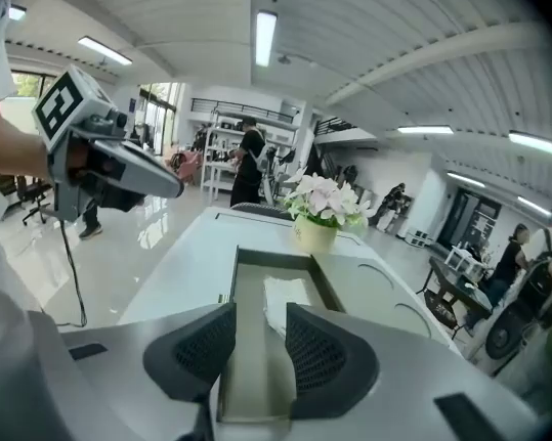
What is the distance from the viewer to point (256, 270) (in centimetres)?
26.7

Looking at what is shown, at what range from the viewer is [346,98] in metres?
2.781

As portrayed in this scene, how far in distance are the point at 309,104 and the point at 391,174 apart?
3.263 metres

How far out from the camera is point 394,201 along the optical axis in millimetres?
3928

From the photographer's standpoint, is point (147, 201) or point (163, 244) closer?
point (163, 244)

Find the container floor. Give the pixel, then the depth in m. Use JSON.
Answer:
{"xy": [251, 361], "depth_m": 0.127}

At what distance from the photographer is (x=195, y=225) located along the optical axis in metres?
0.365

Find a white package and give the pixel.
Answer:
[284,302]

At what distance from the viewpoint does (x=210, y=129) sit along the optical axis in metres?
2.832

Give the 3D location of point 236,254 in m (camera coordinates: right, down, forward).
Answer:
(-0.068, 0.058, 0.256)

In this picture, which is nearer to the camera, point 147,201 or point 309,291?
point 309,291

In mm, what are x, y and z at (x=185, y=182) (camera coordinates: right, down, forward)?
(-2166, -949, 3350)

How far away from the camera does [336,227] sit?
0.375 meters

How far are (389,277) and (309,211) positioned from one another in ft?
0.735

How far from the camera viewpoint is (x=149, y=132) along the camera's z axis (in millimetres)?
4096

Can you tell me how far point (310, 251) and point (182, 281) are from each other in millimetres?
290

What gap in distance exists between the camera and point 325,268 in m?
0.253

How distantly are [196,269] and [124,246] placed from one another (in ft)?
5.298

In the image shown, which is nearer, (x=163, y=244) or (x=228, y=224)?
(x=228, y=224)
